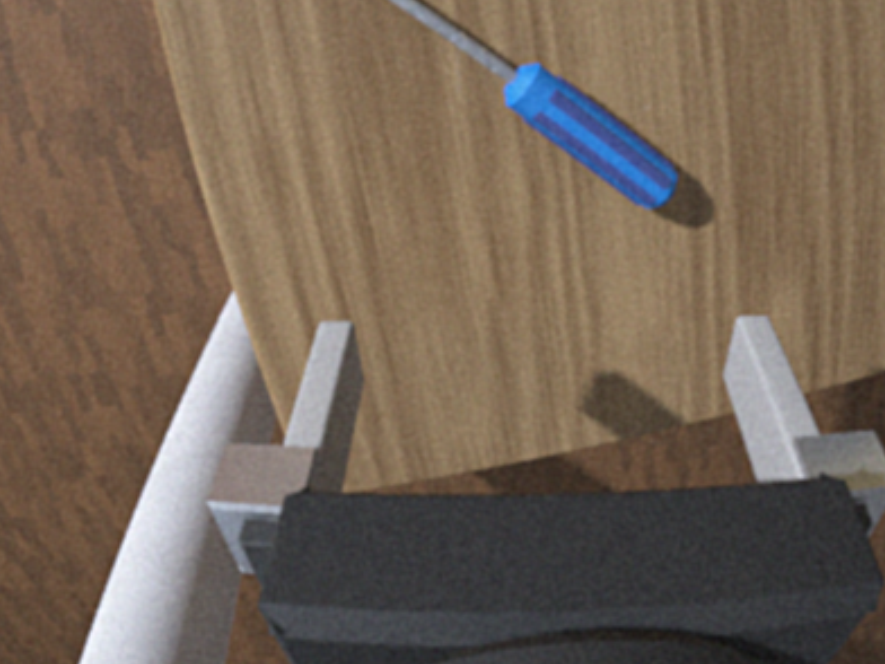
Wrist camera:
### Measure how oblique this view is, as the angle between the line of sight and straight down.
29 deg

